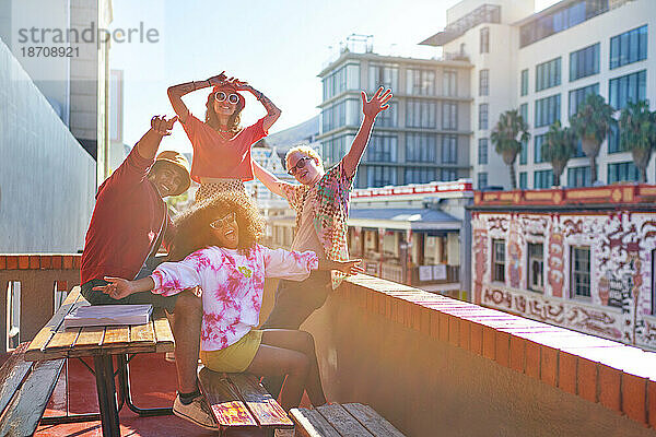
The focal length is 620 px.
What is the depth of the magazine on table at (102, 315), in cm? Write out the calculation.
Endpoints: (64, 317), (152, 313)
Physical size ≈ 38.6 cm
Size in pixels = √((152 − 64)² + (317 − 313)²) = 88 px
Depth = focal length × physical size / size in pixels = 620 × 38.6 / 88 = 272.0 cm
